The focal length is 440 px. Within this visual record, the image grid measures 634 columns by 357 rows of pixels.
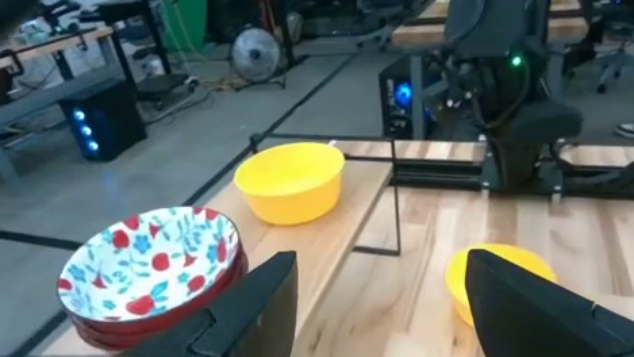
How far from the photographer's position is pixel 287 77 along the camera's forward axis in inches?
180.73

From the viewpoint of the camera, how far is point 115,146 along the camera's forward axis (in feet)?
11.13

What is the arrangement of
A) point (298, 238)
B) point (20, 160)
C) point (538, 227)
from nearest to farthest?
1. point (298, 238)
2. point (538, 227)
3. point (20, 160)

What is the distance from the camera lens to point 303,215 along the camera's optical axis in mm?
449

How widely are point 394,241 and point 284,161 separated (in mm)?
239

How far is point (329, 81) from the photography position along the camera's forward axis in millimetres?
4239

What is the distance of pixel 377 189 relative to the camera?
497mm

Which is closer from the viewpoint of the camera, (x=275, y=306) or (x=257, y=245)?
(x=275, y=306)

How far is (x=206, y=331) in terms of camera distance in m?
0.07

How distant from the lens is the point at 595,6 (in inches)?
72.07

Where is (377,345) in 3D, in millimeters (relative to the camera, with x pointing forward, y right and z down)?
(483, 69, 189)

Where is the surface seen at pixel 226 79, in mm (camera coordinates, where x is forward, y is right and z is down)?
(4688, -934, -1034)

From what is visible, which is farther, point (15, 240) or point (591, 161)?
point (15, 240)

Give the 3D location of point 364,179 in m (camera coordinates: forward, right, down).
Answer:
(0.522, 0.057, 0.001)

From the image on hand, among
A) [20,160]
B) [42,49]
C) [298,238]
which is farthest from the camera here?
[20,160]

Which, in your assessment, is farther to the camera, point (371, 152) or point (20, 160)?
point (20, 160)

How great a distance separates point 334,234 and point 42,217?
9.365 ft

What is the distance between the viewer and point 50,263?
230.4 centimetres

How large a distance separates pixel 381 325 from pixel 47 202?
3.00m

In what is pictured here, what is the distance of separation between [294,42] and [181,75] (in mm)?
1479

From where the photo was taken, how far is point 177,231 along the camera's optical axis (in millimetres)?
357

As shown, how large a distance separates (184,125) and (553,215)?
3.53 metres

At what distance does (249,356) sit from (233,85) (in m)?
4.62
